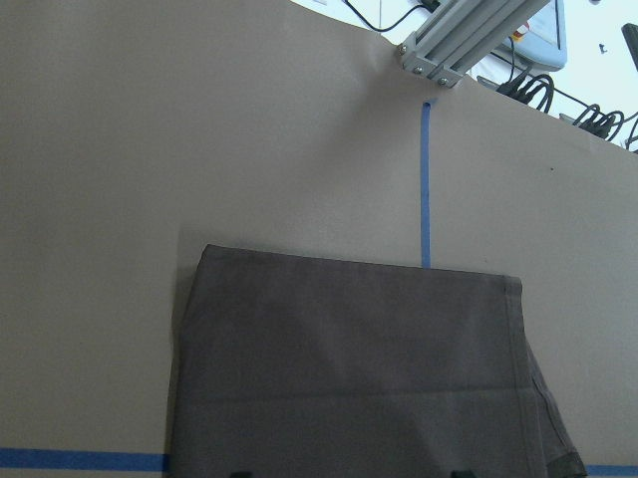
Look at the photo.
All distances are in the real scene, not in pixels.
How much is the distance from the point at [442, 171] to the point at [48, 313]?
0.361 m

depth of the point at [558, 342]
0.468 m

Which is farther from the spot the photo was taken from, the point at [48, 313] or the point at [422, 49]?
the point at [422, 49]

